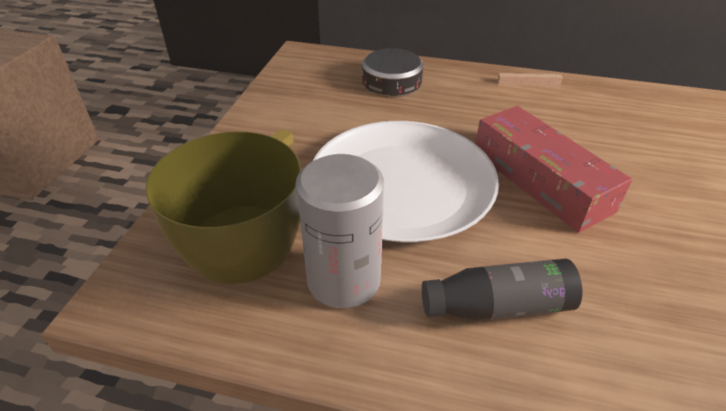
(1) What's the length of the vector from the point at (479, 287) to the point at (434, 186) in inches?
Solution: 6.9 in
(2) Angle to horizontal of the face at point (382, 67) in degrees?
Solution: 0°
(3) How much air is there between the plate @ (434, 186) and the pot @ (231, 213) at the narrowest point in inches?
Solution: 1.0 in
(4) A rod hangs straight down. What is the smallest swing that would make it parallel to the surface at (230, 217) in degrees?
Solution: 90°
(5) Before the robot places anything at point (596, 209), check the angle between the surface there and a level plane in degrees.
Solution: 90°
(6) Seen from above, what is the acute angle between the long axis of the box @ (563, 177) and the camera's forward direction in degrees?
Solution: 31°
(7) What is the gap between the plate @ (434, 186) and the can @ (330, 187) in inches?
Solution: 0.5 in
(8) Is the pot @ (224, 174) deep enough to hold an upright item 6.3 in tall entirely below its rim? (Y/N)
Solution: N
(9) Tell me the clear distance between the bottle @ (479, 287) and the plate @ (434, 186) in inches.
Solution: 2.0 in
